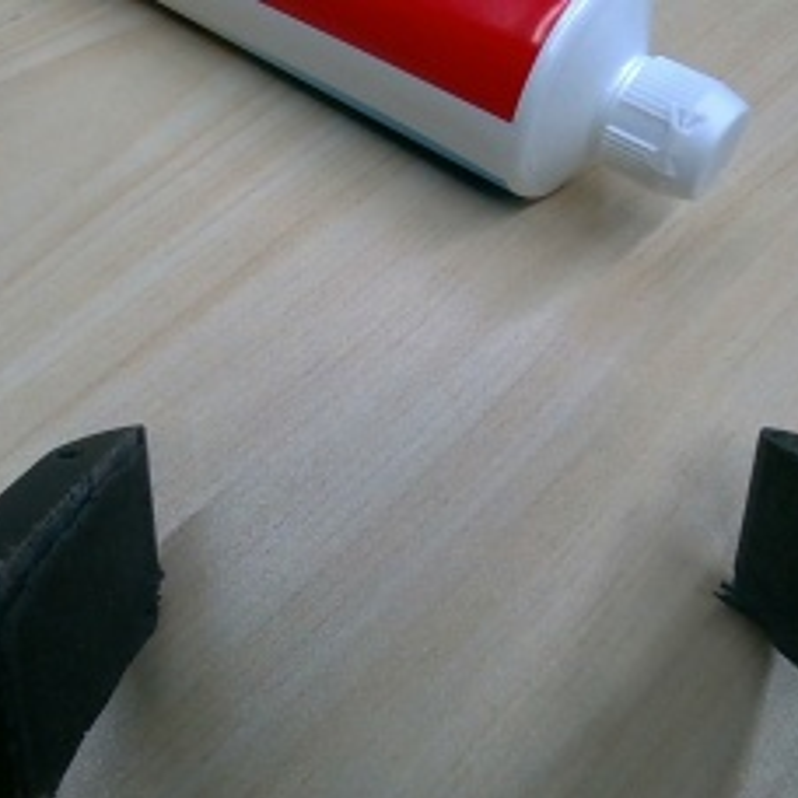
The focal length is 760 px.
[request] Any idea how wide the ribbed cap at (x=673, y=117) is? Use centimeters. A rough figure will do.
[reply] Around 2 centimetres.
